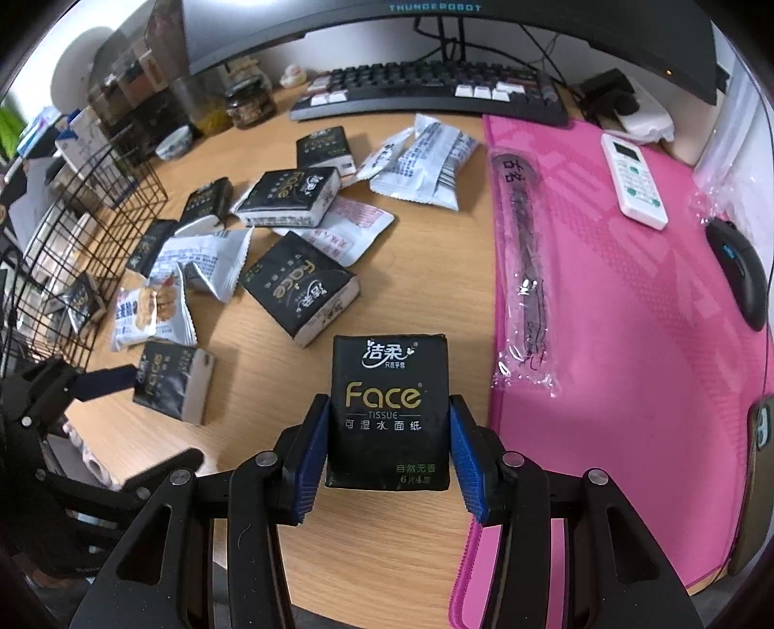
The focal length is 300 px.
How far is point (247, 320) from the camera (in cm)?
17.9
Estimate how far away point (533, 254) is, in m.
0.162
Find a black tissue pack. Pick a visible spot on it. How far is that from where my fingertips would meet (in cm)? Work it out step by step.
Where the fingertips would meet: pixel (388, 407), depth ~ 12.9 cm
Black tissue pack: pixel (388, 438), depth ~ 10.4 cm
Ahead = object depth - fingertip depth = 10.4 - 12.9 = -2.5 cm
Right of the fingertips ~ 0.0 cm
Down from the fingertips ~ 0.5 cm
Distance = sqrt(ahead**2 + right**2 + down**2) = sqrt((-2.5)**2 + 0.0**2 + 0.5**2) = 2.5 cm
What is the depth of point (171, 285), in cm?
16.9
